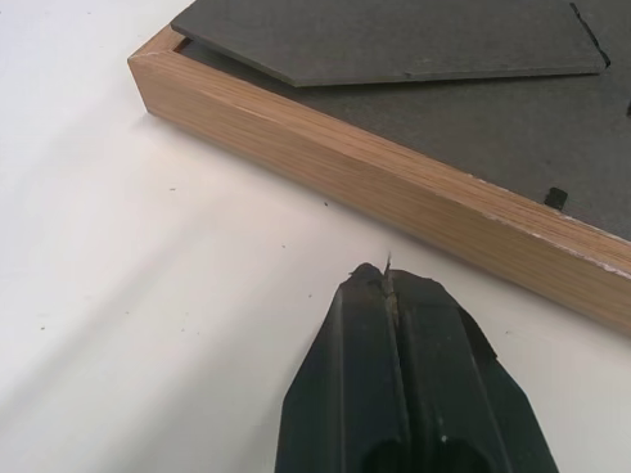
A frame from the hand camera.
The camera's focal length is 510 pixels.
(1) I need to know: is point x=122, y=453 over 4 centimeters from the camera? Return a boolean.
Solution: True
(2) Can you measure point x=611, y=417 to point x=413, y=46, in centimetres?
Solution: 10.3 centimeters
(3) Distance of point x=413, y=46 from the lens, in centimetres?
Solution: 13.5 centimeters
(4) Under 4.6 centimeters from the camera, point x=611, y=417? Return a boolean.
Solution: False
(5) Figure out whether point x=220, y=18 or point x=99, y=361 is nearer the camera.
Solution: Point x=99, y=361
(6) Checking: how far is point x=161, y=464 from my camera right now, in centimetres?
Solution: 10.5 centimeters
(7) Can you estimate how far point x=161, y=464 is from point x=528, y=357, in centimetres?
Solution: 8.4 centimeters
